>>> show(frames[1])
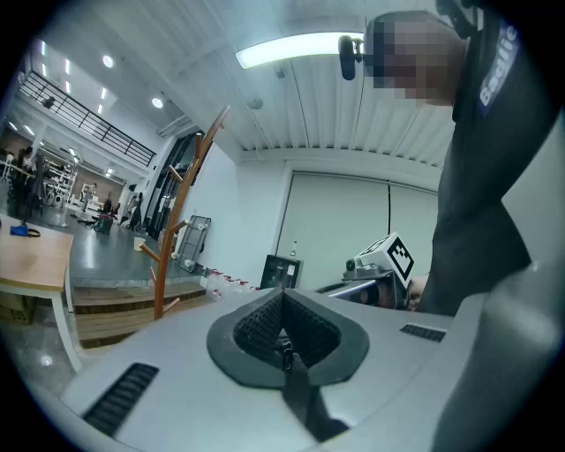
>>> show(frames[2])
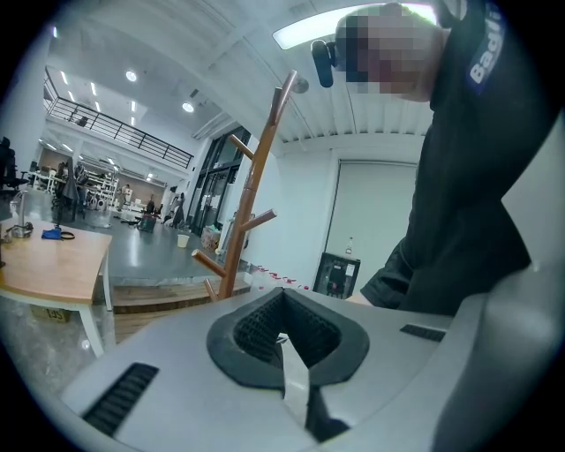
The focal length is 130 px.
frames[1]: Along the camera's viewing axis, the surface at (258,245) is 2.16 m out.
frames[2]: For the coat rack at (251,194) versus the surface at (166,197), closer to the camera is the coat rack at (251,194).
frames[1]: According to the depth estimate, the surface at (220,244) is 2.32 m from the camera.
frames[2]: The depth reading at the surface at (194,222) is 4.55 m.
